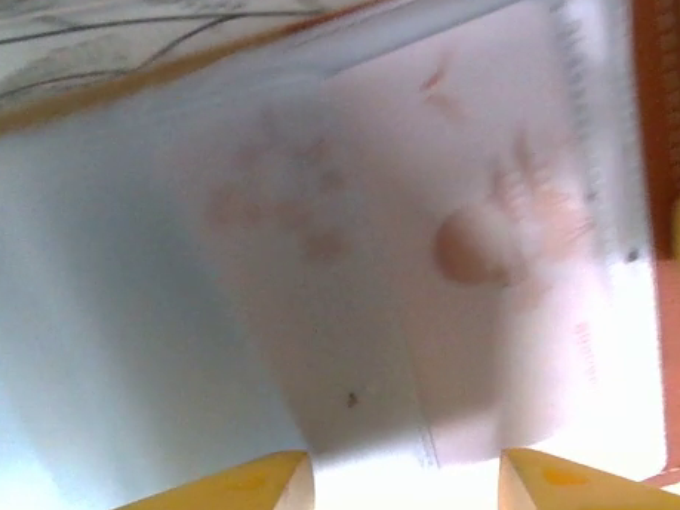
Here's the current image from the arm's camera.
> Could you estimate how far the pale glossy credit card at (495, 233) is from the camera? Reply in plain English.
88 mm or so.
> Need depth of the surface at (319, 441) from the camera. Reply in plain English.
It's about 95 mm away.
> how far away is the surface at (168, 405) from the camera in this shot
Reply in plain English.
Around 90 mm.
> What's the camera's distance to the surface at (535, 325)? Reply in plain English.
About 95 mm.
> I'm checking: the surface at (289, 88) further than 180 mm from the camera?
no
